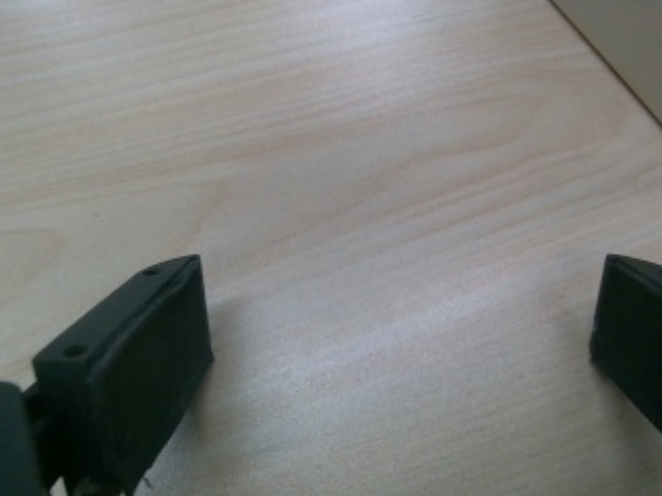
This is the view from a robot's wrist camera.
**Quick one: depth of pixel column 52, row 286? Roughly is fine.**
11 cm

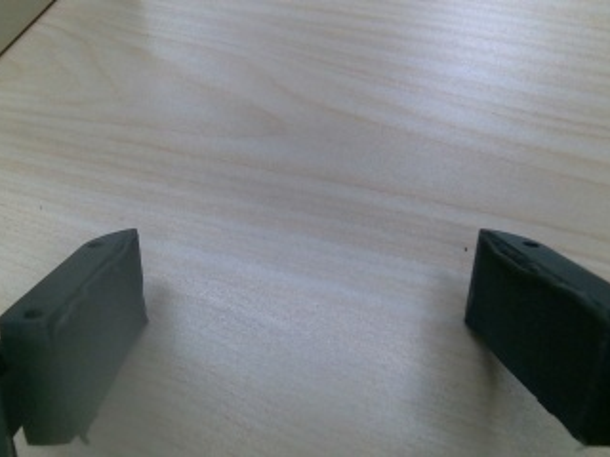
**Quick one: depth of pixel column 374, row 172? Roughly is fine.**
16 cm

